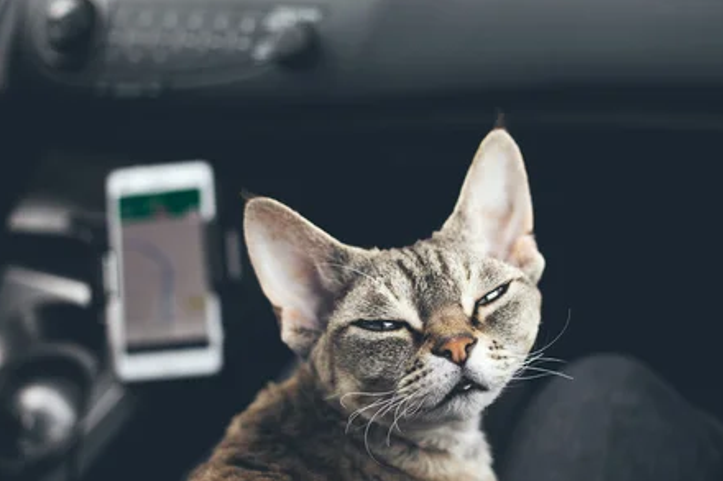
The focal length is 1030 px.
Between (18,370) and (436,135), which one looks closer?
(436,135)

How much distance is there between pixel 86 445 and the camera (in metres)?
0.89

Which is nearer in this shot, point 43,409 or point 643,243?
point 643,243

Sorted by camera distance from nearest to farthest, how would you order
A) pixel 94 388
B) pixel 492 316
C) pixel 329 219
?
pixel 492 316
pixel 329 219
pixel 94 388

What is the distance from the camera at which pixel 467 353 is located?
53cm

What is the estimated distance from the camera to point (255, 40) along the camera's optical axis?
85 centimetres

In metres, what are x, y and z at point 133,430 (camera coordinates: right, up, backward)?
(-0.20, -0.17, -0.90)

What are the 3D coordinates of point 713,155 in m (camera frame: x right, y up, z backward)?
(0.25, 0.06, -0.72)

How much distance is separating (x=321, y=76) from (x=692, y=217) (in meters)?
0.31

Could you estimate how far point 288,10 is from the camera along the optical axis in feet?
2.76

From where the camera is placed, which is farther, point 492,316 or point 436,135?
point 436,135

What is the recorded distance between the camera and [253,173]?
2.98 ft

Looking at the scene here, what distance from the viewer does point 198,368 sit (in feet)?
2.63

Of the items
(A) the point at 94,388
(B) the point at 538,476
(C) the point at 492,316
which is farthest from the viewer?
(A) the point at 94,388

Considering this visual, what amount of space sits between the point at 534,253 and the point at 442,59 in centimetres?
26

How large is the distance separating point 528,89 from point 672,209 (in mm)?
141

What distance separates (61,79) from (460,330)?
22.0 inches

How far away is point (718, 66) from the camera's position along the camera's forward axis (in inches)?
27.5

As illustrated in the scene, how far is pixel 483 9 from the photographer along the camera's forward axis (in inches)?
31.0

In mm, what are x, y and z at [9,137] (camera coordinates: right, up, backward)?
(-359, 106, -1061)

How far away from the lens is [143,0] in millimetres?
893

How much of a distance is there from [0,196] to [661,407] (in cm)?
73

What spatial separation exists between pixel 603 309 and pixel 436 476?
23cm
